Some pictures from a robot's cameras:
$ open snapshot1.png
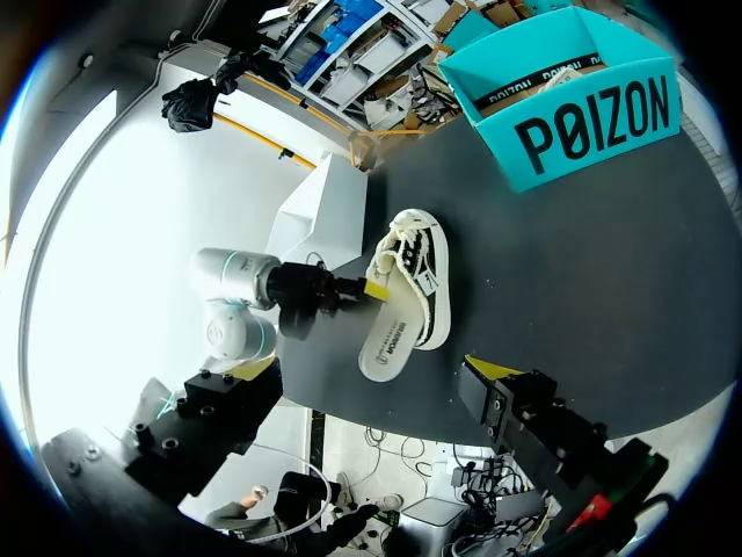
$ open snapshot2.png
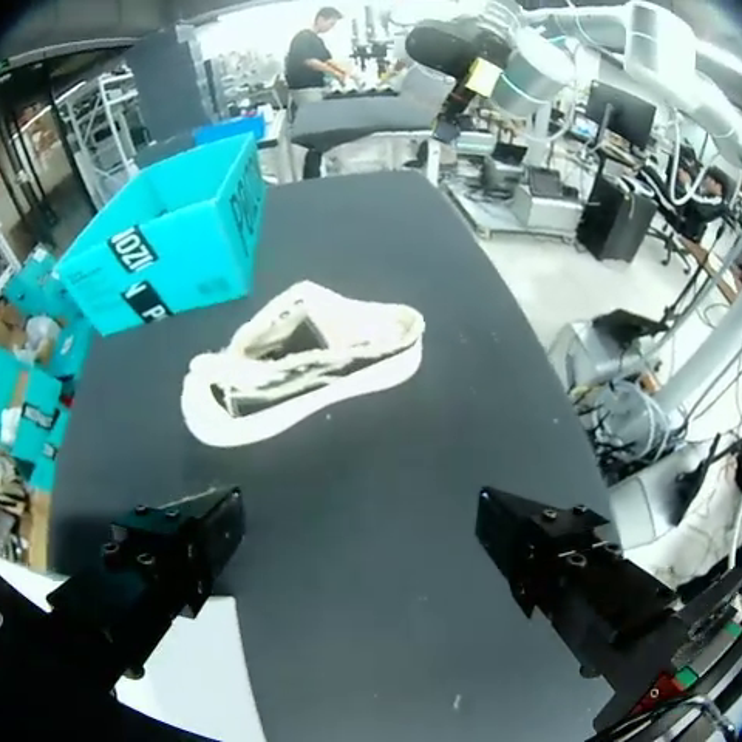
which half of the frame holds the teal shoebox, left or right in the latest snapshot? Left.
